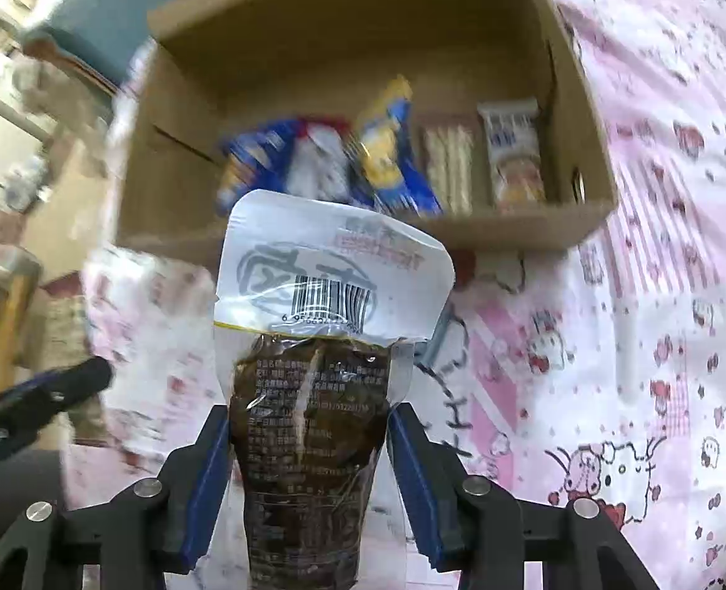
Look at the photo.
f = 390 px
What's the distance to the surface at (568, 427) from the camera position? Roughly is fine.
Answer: The depth is 0.18 m.
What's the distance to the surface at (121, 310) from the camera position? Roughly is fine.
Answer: The depth is 0.31 m.
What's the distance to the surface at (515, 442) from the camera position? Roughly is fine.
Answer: The depth is 0.19 m.
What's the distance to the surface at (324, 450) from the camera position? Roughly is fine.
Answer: The depth is 0.10 m.
